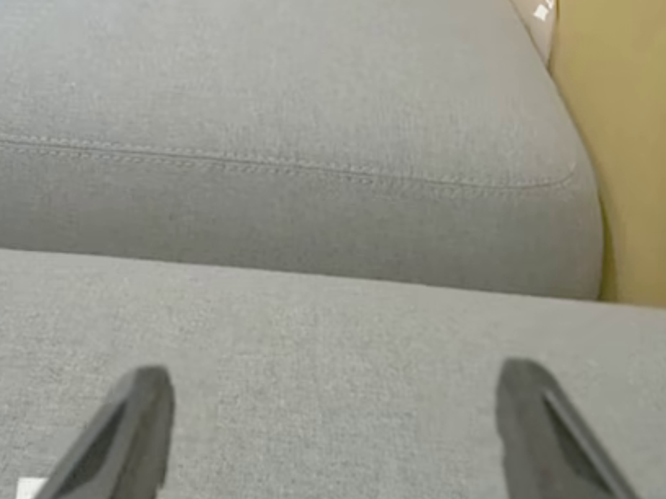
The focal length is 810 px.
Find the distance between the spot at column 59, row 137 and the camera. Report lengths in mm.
512mm
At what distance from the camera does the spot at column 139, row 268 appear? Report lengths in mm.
358mm
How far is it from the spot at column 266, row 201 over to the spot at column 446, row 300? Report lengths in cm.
18.7cm
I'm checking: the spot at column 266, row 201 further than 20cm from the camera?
yes
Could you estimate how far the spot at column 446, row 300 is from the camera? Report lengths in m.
0.359m
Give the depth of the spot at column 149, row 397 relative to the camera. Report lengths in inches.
4.0in
